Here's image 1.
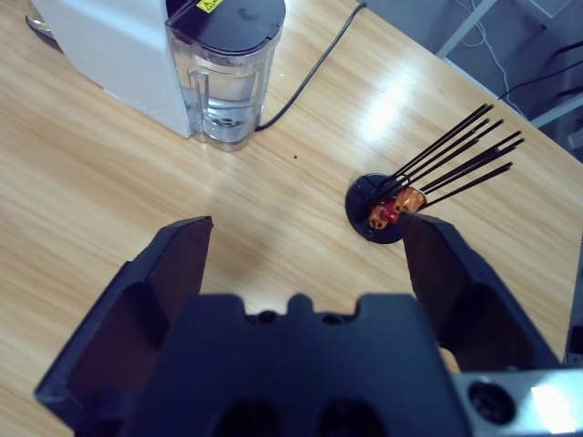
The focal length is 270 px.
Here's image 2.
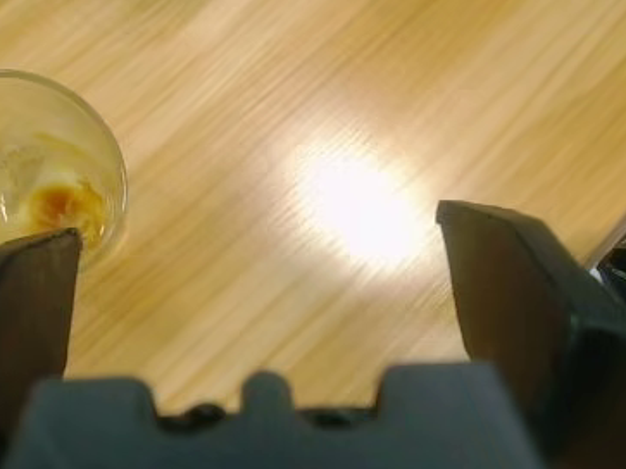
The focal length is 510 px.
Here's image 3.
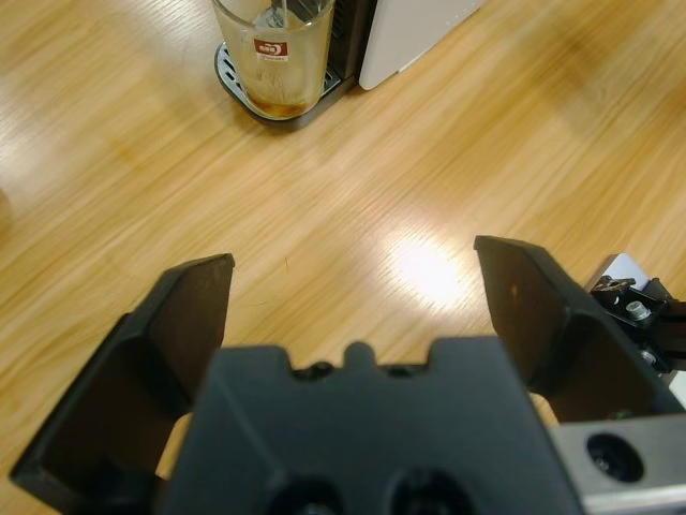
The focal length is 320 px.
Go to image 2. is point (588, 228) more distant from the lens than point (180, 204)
Yes
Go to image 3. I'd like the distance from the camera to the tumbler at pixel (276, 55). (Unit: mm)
186
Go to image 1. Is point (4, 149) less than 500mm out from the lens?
Yes
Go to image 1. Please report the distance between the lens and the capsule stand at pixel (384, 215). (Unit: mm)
345
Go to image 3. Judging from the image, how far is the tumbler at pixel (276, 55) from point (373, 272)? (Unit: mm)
166
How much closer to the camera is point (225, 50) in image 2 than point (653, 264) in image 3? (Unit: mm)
57
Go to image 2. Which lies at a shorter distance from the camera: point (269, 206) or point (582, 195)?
point (269, 206)
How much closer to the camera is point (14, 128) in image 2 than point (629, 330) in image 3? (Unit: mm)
48
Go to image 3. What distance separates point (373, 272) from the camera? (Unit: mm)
273
